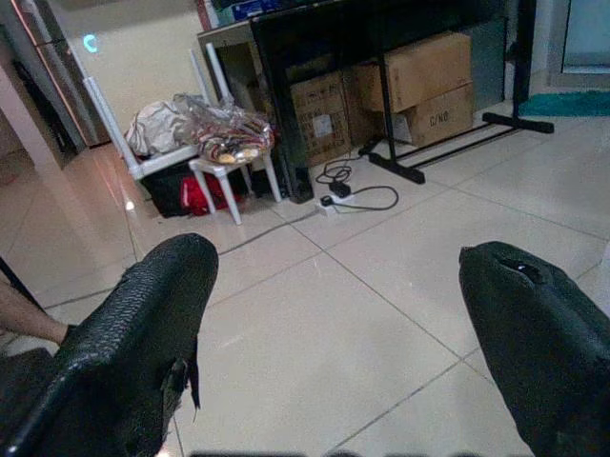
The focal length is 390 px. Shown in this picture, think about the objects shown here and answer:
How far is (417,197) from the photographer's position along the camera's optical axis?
4.422 ft

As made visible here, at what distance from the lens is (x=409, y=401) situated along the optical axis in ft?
2.444

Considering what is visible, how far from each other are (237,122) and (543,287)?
1321 mm

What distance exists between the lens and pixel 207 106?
130.5 cm

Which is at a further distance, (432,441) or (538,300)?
(432,441)

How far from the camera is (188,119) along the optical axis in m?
1.391

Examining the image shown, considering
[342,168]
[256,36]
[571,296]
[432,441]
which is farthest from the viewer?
[342,168]

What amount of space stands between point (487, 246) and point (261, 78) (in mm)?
1337

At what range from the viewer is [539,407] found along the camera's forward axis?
0.071 m

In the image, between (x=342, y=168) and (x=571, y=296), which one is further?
(x=342, y=168)

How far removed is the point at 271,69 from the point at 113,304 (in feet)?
4.391

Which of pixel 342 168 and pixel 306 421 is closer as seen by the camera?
pixel 306 421

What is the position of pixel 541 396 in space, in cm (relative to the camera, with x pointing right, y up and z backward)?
(4.2, -3.1, -7.0)

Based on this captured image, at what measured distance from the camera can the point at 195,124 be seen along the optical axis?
4.445 ft

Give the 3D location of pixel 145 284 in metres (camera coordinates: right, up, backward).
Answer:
(-0.030, -0.010, -0.070)

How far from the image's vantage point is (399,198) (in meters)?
1.369

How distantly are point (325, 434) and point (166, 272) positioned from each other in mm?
756

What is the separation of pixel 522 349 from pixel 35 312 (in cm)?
112.9

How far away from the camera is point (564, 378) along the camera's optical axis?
0.213 ft

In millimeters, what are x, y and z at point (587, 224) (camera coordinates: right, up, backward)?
(744, 11, -1039)

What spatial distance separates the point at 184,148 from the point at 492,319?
1.600 metres

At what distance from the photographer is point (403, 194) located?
138.9 centimetres

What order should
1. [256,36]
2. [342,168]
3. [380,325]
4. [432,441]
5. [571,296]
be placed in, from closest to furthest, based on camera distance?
[571,296] < [432,441] < [380,325] < [256,36] < [342,168]
